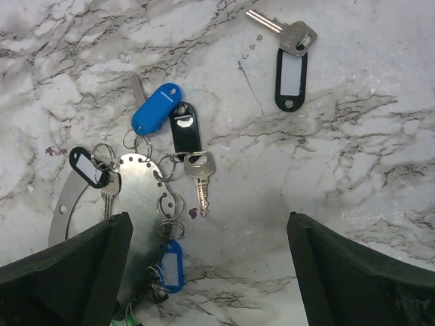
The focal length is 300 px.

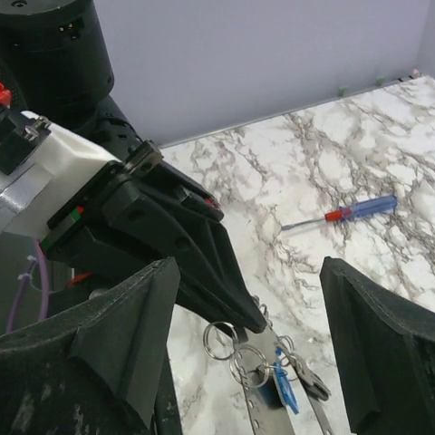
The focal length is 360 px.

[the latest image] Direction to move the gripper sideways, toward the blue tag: right.
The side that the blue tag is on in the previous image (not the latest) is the left.
